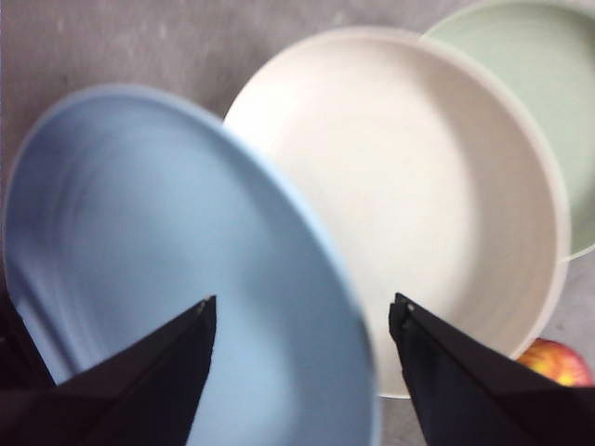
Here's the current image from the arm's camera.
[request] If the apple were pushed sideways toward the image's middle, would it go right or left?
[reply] Left
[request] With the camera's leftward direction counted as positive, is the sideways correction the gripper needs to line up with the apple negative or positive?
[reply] Negative
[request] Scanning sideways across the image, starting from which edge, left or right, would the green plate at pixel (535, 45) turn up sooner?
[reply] Right
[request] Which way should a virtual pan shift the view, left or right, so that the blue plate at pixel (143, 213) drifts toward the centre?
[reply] Left
